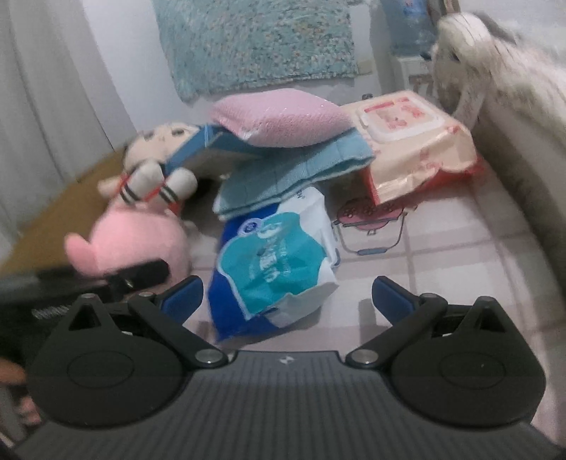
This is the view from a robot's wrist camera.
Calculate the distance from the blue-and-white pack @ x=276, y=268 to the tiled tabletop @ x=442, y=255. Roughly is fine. about 115 millimeters
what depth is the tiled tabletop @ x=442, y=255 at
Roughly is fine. about 158 millimeters
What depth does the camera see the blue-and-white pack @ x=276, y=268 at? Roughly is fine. about 138 millimeters
